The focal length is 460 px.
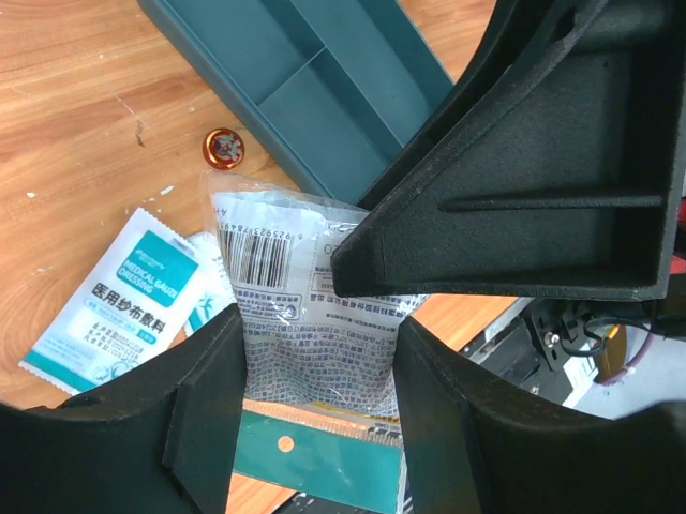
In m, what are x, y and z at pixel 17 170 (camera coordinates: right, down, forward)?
(-0.170, -0.045, 0.232)

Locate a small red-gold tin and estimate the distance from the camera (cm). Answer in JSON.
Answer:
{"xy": [222, 148], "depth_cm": 28.6}

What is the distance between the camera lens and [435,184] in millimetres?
117

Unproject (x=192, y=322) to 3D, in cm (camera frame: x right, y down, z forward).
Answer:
(-9.1, 4.0, 27.3)

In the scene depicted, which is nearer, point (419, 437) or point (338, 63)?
point (419, 437)

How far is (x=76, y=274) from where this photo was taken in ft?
0.80

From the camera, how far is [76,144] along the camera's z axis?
0.813ft

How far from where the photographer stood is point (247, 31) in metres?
0.30

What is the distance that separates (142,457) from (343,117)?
1.022 feet

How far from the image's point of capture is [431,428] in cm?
9.4

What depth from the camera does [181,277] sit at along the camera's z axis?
0.876 feet

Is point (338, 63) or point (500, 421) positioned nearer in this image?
point (500, 421)

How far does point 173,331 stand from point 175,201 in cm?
7.7

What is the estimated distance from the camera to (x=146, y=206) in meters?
0.27

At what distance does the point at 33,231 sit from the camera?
0.768 feet

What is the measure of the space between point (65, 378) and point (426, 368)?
0.22m

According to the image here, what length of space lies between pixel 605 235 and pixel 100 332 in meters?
0.24

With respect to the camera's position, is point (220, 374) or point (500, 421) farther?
point (220, 374)
